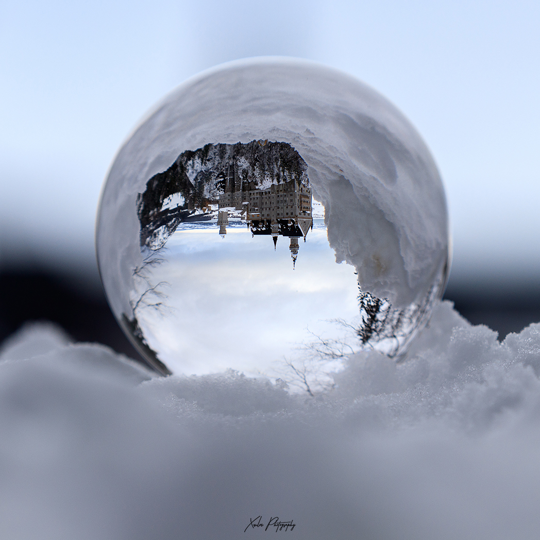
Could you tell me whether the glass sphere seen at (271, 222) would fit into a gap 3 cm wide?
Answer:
no
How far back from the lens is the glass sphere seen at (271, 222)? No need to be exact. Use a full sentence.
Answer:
The glass sphere seen at (271, 222) appears at a camera distance of 0.16 m.
